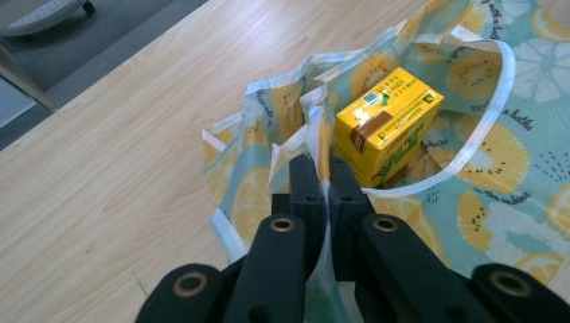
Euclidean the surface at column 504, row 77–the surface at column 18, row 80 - 152.1 centimeters.
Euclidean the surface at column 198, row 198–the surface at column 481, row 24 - 28.0 centimeters.
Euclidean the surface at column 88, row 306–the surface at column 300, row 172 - 28.7 centimeters.
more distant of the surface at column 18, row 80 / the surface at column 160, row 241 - The surface at column 18, row 80.
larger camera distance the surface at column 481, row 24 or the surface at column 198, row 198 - The surface at column 198, row 198.
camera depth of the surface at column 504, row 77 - 17.4 centimeters.
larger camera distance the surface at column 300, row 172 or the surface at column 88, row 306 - The surface at column 88, row 306.
